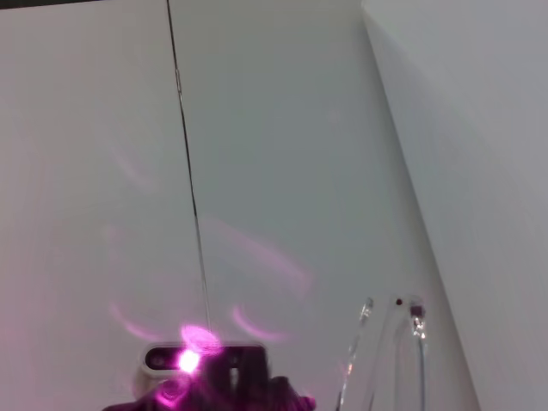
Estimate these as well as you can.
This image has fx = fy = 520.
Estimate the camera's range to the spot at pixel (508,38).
About 0.603 meters.

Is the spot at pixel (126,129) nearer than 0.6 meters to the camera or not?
No.

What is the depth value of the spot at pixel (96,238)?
About 0.787 meters.

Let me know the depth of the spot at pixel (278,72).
About 0.919 meters.

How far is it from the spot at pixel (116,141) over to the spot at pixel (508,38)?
About 0.580 meters.

